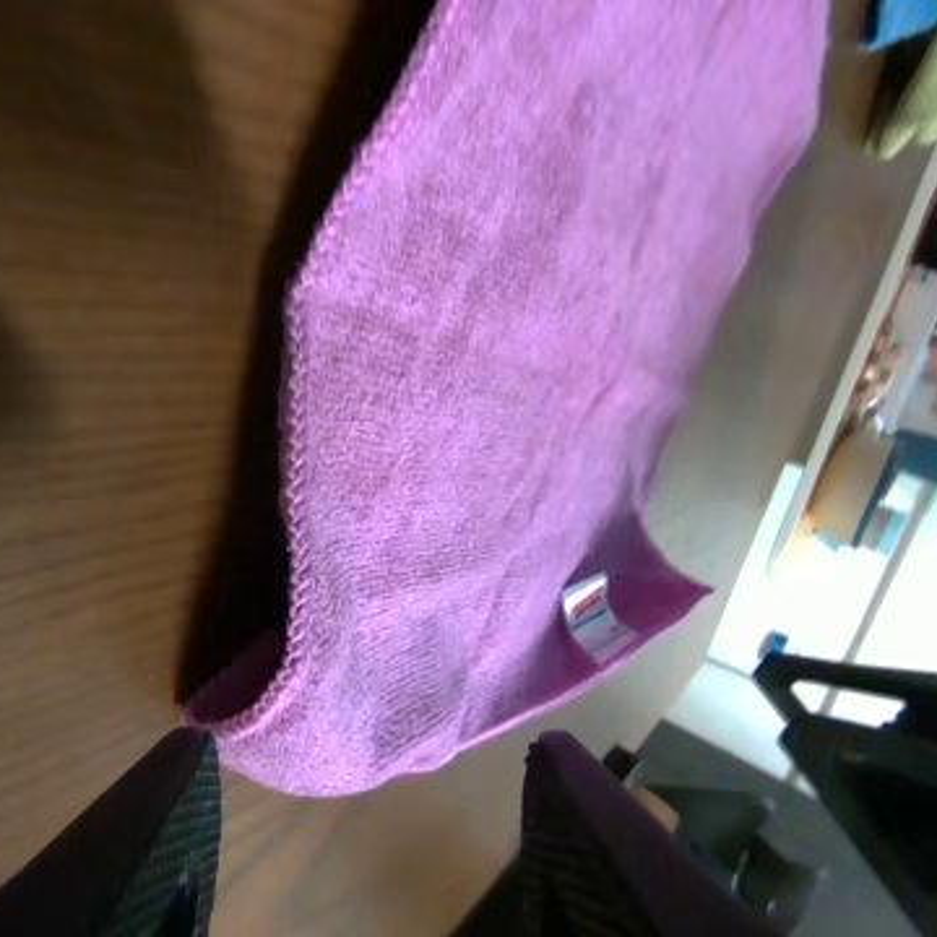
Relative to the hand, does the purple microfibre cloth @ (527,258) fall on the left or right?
Right.
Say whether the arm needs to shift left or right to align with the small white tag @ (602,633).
Right.
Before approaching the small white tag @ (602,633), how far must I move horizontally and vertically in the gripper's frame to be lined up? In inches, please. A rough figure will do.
4 in to the right; 6 in down.
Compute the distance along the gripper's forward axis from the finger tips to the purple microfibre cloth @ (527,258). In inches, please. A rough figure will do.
Roughly 5 in.
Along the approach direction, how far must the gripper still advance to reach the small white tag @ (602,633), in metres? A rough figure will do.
Roughly 0.22 m.
